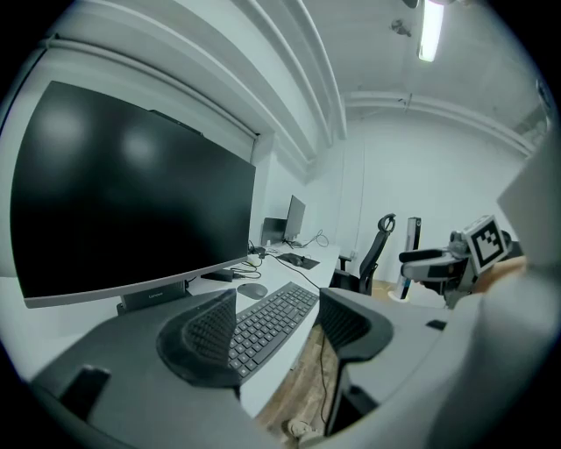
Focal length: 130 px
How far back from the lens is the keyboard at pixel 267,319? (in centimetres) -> 29.7
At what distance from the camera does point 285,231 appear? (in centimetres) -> 109.8
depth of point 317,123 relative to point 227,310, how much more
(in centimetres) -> 106.7
